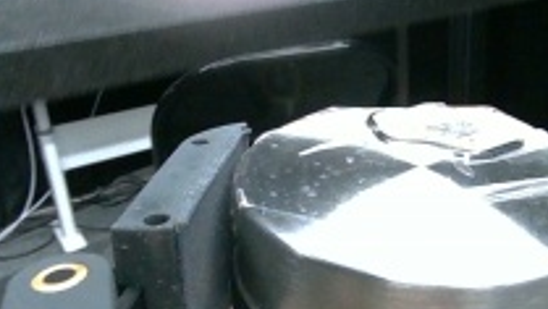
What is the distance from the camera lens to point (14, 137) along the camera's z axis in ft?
6.11

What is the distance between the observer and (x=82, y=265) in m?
0.07

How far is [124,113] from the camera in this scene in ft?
5.75

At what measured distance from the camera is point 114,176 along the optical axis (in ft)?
6.99

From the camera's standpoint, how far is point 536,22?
4.399 feet

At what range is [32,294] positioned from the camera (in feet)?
0.23

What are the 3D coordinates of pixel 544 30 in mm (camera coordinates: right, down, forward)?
(670, -309, 1327)

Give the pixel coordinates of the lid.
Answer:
(420, 213)

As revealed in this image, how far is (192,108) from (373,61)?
289mm

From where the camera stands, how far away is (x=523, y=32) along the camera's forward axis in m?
1.38

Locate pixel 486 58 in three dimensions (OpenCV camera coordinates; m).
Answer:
(0.573, -0.257, 1.465)

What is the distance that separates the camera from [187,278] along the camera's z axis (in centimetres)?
7.7

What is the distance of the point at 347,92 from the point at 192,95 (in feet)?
0.81
